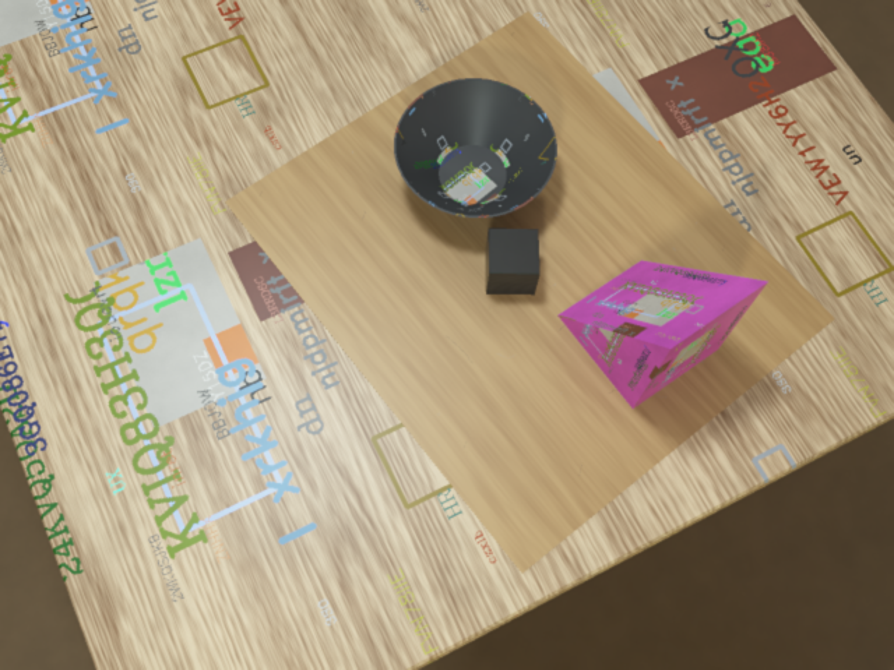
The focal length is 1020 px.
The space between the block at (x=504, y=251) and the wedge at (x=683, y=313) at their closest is 2.4 centimeters.
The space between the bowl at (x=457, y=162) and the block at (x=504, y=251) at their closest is 0.9 centimeters.
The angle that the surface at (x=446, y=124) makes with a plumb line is 41 degrees.
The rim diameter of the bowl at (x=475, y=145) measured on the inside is 12.4 centimeters.
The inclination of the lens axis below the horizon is 67 degrees.
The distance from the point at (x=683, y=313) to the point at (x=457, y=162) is 24.6 centimeters.
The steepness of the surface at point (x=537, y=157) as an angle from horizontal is 50 degrees.
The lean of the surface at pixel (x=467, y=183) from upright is 90 degrees.
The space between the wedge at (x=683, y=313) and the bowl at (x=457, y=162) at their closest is 8.7 centimeters.
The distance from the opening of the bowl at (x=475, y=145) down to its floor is 4.1 centimeters.
